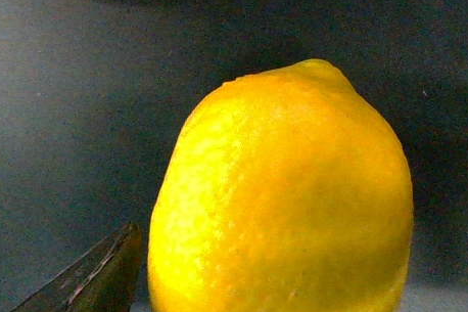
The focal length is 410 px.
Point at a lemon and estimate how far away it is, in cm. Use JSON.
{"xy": [280, 224], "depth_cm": 7.2}
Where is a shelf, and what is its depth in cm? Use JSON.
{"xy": [45, 101], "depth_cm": 12.9}
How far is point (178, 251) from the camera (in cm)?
7.5
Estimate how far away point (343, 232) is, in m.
0.075
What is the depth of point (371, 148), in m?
0.079
